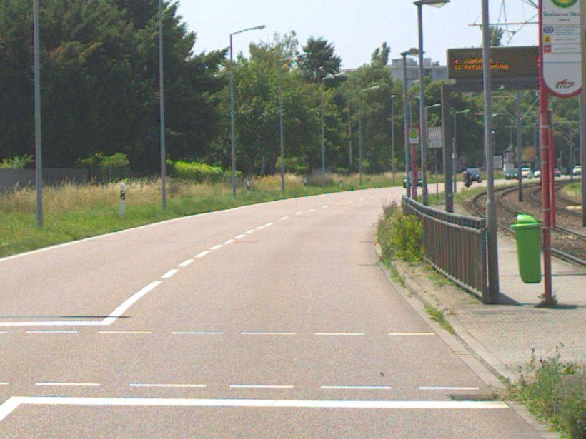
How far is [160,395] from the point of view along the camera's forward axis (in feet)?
55.7

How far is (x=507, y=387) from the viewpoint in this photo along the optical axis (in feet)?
58.5

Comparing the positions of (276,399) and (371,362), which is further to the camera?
(371,362)

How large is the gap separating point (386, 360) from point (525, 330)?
3.62 m

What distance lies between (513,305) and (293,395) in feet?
31.1

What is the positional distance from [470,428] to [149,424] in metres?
1.98

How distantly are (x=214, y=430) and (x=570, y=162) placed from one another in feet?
40.5

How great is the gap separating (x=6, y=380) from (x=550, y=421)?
15.1ft

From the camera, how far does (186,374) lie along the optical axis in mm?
18911

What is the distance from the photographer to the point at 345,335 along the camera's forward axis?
916 inches

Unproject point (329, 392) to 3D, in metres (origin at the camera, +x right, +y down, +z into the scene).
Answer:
(0.26, 1.23, 17.51)

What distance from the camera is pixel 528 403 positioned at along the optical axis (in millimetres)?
16642

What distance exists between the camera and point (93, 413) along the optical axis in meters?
15.7

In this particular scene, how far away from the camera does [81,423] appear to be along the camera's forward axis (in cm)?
1509

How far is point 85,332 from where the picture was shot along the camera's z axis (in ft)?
76.1

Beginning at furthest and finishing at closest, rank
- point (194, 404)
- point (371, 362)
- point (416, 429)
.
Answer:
point (371, 362) → point (194, 404) → point (416, 429)

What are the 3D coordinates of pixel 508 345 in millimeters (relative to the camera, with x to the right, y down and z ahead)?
(1950, 1139, 22210)

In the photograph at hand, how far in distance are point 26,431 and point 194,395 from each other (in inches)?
106

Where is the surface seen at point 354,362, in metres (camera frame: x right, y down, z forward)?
(0.51, 1.17, 20.02)

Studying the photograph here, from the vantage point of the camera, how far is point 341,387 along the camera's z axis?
17.8 metres

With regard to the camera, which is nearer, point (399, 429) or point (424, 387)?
point (399, 429)

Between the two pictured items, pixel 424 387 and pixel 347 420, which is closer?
pixel 347 420

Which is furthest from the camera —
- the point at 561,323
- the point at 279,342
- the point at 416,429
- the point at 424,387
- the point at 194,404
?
the point at 561,323
